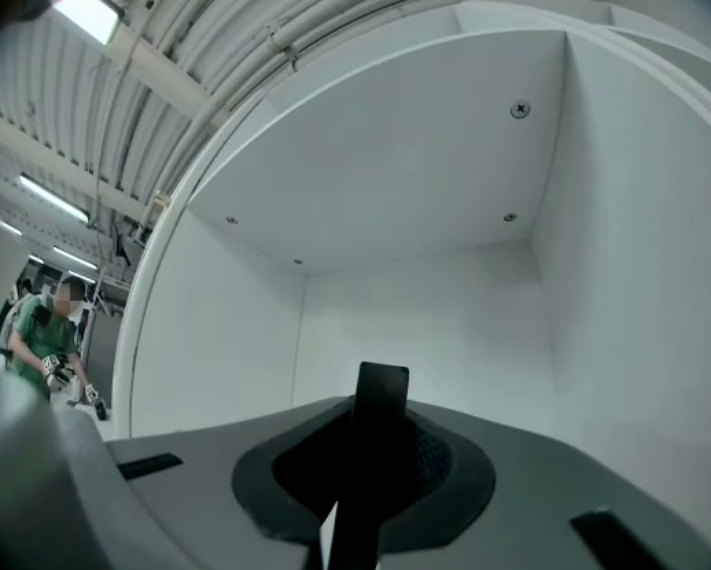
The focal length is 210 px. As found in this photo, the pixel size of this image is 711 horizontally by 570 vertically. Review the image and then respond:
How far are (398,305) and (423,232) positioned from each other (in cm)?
10.5

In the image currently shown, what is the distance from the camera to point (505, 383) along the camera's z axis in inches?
7.27

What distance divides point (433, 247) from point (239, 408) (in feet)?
1.138

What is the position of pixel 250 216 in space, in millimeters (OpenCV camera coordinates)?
(-130, -85, 241)

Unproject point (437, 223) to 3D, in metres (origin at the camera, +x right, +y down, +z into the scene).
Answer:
(0.093, -0.073, 0.225)

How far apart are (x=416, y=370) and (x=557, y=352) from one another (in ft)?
0.547

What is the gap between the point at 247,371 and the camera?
0.268m

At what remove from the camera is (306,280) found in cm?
39.8

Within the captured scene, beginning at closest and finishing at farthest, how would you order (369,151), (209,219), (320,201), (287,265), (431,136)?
(431,136)
(369,151)
(320,201)
(209,219)
(287,265)

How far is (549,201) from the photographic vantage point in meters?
0.144

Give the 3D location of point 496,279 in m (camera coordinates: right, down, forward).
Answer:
(0.177, -0.009, 0.229)

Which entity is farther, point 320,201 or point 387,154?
point 320,201

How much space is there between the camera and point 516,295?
21.0cm

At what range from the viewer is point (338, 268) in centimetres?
35.4

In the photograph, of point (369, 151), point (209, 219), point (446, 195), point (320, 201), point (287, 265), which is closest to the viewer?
point (369, 151)

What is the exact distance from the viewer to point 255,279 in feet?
1.002

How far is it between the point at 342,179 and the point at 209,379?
27.7 centimetres

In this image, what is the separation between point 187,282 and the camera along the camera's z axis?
0.716 feet

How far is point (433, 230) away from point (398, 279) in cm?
9.1

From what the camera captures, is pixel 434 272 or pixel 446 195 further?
pixel 434 272

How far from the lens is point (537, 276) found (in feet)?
0.661

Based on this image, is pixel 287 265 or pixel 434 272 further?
pixel 287 265

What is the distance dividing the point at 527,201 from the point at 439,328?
17.9 centimetres
